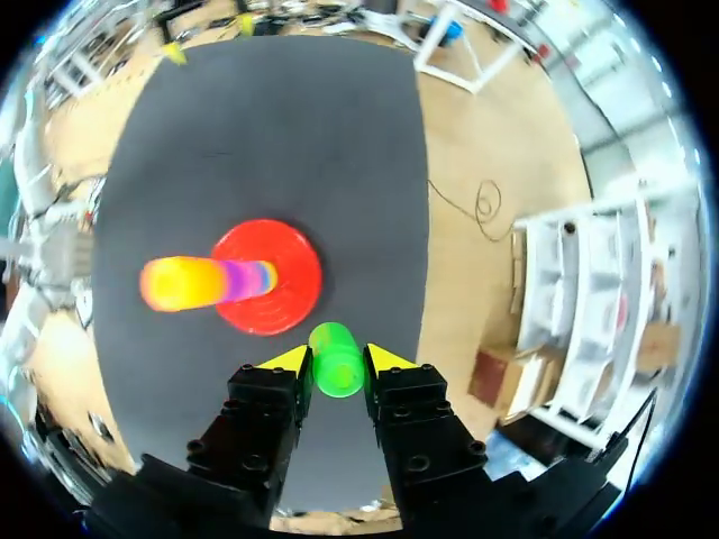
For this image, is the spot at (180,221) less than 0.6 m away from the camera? Yes.
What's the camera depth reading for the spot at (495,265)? 1.26 m.
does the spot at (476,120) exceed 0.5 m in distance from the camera Yes.
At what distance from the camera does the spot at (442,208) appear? 1.20 m.
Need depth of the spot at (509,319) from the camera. 1.27 m.
